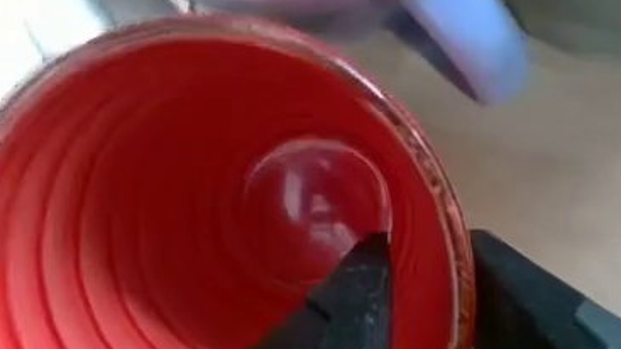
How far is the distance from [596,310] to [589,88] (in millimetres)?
123

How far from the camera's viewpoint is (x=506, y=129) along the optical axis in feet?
0.579

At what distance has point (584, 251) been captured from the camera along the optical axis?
0.572 feet

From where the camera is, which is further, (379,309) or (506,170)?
(506,170)

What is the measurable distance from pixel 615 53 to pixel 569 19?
1.21 inches

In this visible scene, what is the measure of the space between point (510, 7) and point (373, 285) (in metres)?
0.127

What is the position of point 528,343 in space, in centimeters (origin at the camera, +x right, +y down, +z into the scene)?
(2.8, 2.2, 6.9)

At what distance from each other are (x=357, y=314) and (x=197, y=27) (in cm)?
5.0

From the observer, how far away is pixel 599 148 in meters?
0.170

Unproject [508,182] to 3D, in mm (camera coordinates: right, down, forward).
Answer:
(67, 3, 178)

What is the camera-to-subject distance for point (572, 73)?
0.558ft

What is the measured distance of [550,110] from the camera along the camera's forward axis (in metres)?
0.173

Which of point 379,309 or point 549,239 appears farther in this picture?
point 549,239

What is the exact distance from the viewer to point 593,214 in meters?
0.173

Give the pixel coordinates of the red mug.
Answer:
[190,200]

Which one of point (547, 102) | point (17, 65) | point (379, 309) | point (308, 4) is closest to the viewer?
point (379, 309)

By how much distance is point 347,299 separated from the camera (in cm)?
7.5

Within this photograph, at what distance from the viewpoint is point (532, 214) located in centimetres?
17.7
